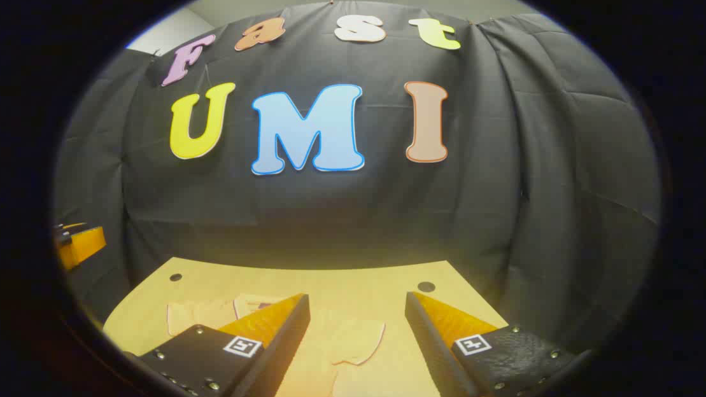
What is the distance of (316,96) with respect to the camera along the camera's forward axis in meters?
0.559

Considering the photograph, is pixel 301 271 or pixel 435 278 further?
pixel 301 271

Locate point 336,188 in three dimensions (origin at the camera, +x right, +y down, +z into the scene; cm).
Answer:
(-4.9, -3.3, 59.9)

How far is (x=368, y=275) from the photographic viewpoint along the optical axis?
59.3cm

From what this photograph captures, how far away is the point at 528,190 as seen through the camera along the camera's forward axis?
0.506 m

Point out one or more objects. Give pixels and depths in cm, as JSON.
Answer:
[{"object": "wooden table", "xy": [357, 280], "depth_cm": 56.9}]

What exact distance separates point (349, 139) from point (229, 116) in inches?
17.13

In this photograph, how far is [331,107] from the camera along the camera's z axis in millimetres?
562

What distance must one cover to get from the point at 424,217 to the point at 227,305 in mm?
668

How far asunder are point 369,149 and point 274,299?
1.812ft

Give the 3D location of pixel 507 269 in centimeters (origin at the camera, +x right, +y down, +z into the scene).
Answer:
(58.2, 29.5, 55.8)

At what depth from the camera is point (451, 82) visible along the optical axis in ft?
1.827

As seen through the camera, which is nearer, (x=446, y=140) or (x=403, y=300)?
(x=403, y=300)

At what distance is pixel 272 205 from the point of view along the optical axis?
0.596 meters

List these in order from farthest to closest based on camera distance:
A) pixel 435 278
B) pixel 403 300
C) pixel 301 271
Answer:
pixel 301 271
pixel 435 278
pixel 403 300

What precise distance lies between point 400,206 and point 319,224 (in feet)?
0.854

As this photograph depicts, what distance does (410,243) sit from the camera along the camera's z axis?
2.141 feet

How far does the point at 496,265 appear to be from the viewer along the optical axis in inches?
23.83
